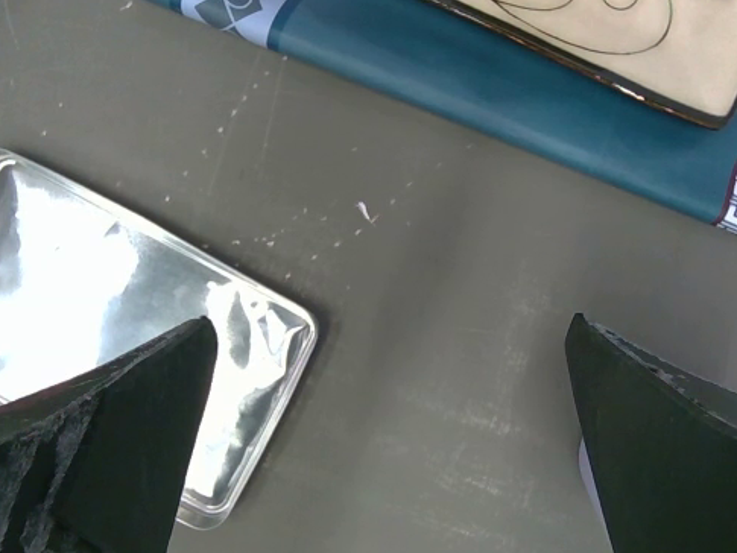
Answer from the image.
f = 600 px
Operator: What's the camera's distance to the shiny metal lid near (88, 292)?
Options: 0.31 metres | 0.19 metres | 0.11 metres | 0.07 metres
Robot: 0.31 metres
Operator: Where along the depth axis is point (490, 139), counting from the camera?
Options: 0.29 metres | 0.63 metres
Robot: 0.29 metres
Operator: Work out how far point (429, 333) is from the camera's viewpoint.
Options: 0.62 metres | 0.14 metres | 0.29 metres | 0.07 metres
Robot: 0.29 metres
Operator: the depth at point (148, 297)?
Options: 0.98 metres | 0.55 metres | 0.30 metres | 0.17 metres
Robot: 0.30 metres
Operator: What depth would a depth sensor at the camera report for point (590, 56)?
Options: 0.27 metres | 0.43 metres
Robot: 0.27 metres
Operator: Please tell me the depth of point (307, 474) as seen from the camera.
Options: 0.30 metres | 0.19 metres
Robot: 0.30 metres
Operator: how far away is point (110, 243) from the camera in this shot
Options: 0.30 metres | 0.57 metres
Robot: 0.30 metres
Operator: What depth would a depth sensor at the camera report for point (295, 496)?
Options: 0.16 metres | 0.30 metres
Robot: 0.30 metres
